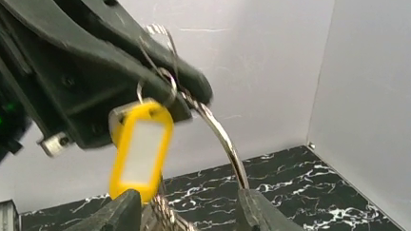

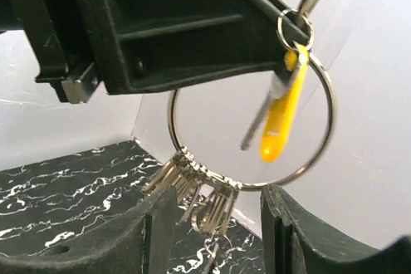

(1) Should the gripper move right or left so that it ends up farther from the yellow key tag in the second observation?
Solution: left
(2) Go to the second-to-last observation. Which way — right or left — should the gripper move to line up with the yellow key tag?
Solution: left
